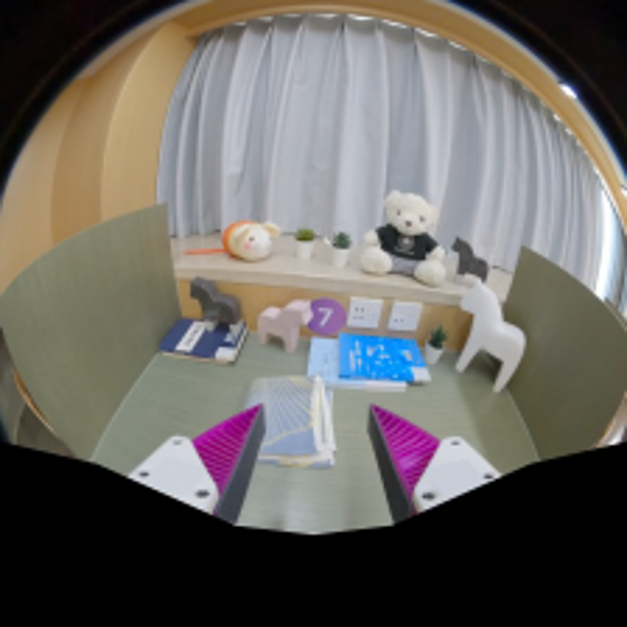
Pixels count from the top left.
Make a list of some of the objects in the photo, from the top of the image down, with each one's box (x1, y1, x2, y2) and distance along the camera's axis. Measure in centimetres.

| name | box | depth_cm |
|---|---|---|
| white teddy bear | [361, 190, 445, 286] | 63.5 |
| orange and white plush toy | [185, 221, 280, 260] | 64.1 |
| small potted plant | [294, 227, 316, 260] | 72.9 |
| small potted plant | [333, 232, 353, 269] | 67.5 |
| dark grey horse figurine | [451, 238, 490, 280] | 63.2 |
| dark grey horse figurine | [190, 277, 241, 325] | 61.0 |
| white horse figurine | [456, 280, 526, 392] | 51.4 |
| white wall socket | [347, 297, 383, 327] | 66.2 |
| purple round number sign | [308, 300, 347, 336] | 68.2 |
| pink horse figurine | [258, 300, 314, 353] | 61.6 |
| white wall socket | [389, 302, 423, 330] | 65.5 |
| blue book | [160, 319, 246, 364] | 62.9 |
| small potted plant | [425, 325, 448, 364] | 64.5 |
| blue book | [339, 333, 431, 383] | 62.2 |
| grey patterned book | [246, 375, 336, 467] | 43.5 |

